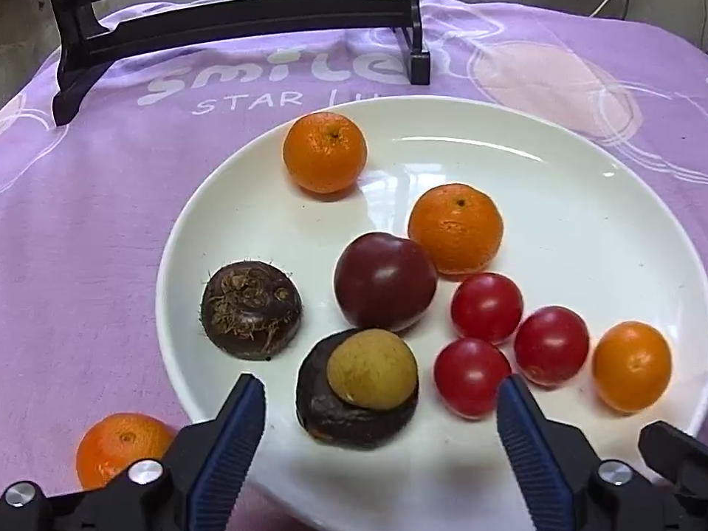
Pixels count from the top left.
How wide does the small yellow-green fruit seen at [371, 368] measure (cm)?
2.8
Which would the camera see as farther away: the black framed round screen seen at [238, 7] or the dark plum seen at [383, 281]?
black framed round screen
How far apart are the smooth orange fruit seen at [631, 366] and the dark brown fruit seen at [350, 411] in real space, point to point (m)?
0.103
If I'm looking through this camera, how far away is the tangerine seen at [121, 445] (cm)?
13.3
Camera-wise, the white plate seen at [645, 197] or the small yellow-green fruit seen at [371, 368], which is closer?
small yellow-green fruit
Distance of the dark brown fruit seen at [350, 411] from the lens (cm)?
14.7
